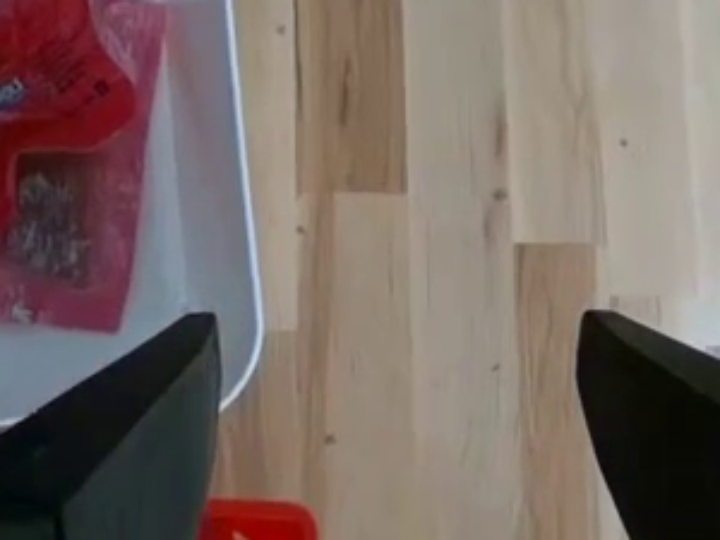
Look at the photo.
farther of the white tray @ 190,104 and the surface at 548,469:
surface at 548,469
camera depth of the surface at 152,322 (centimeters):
25.8
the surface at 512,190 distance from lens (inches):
12.2
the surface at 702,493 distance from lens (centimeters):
7.9
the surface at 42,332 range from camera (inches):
9.7
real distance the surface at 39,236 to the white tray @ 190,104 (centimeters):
6.6
